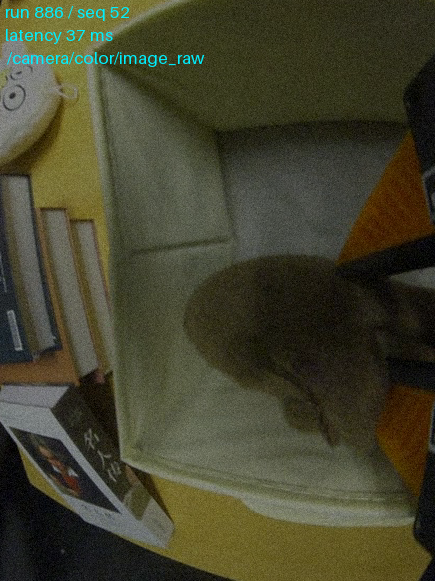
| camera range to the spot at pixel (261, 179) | 26.1 centimeters |
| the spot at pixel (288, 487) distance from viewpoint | 11.5 centimeters |
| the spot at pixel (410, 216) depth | 8.4 centimeters |
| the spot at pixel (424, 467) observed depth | 7.0 centimeters |
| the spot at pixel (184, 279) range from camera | 19.5 centimeters |
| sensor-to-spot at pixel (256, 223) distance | 27.0 centimeters |
